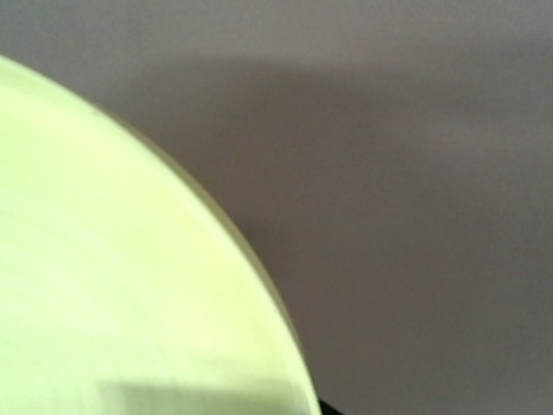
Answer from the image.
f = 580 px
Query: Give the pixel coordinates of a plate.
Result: 21,293
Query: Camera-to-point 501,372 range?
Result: That's 29.6 centimeters.
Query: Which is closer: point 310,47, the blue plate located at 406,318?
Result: I don't see any blue plate in this image.
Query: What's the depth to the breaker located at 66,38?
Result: I can't see the breaker here.
